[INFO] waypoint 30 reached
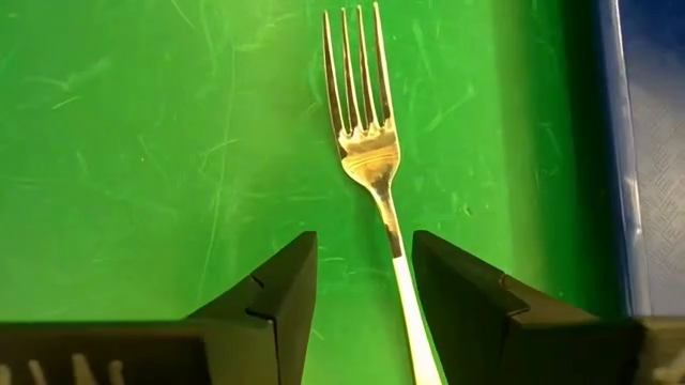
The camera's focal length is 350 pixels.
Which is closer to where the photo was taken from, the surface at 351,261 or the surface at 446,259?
The surface at 446,259
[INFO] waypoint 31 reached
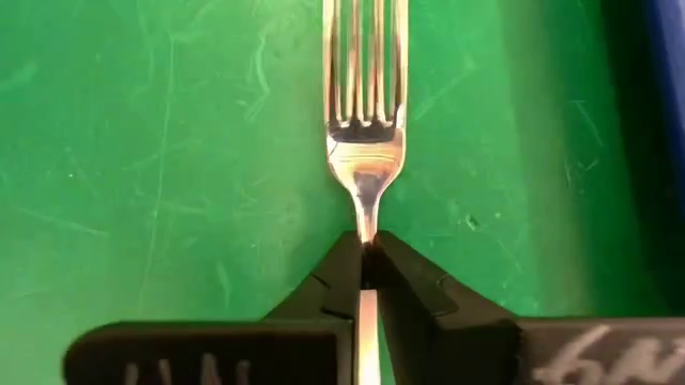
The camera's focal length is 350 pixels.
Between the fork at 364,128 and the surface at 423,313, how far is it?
0.060 m
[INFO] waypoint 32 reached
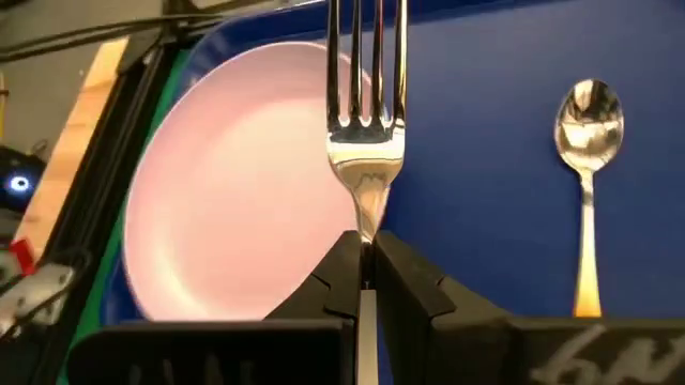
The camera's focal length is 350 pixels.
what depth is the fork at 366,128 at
0.109 m
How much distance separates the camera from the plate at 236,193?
0.314 m
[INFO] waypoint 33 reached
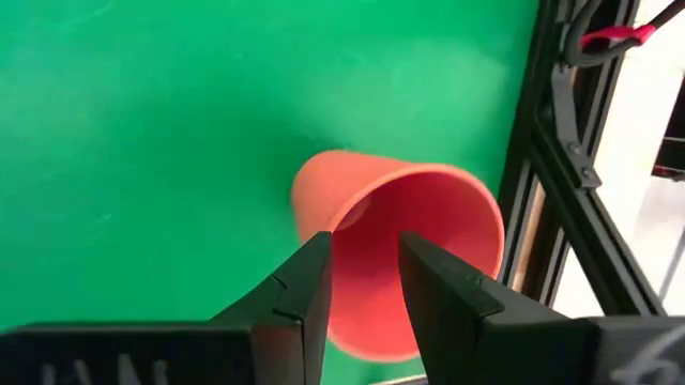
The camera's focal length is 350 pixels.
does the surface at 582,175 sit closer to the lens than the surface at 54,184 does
No
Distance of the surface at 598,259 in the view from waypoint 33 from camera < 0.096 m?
No
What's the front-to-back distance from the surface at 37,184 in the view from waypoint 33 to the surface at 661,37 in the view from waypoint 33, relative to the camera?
0.115 m
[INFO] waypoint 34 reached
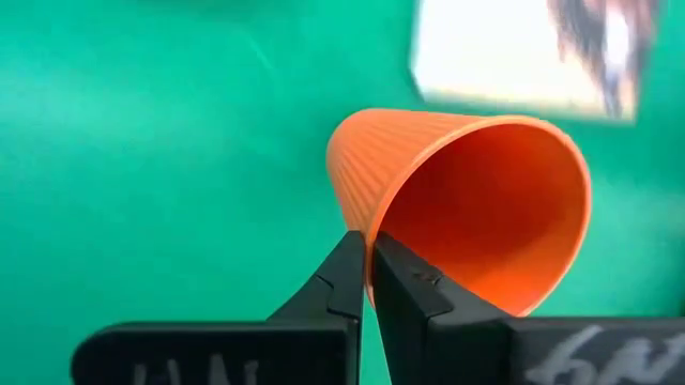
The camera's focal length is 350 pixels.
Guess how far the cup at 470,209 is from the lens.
0.158 m
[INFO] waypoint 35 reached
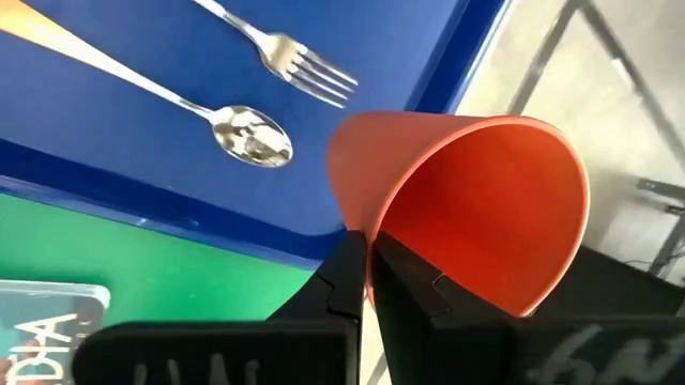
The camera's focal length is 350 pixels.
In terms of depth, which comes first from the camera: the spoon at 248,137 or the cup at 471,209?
The cup
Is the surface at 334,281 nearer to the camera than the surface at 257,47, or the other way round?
The surface at 334,281
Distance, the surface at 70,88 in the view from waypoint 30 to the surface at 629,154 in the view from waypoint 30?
0.217 m
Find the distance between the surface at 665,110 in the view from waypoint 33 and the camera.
0.324 m
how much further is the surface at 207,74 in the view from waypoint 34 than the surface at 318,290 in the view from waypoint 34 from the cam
0.157 m
